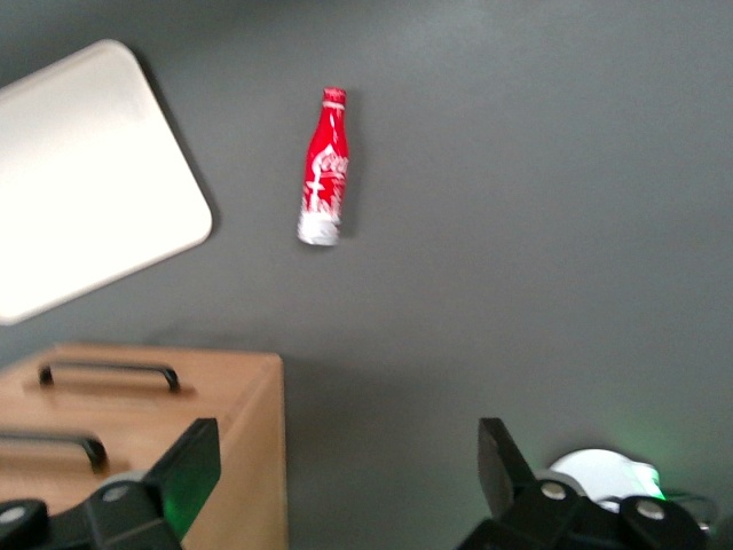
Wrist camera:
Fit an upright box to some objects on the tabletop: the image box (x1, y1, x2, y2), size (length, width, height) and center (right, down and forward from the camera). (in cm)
1. red coca-cola bottle: [298, 87, 348, 245]; [18.4, 5.1, 5.3]; [-4.8, -13.2, 54.6] cm

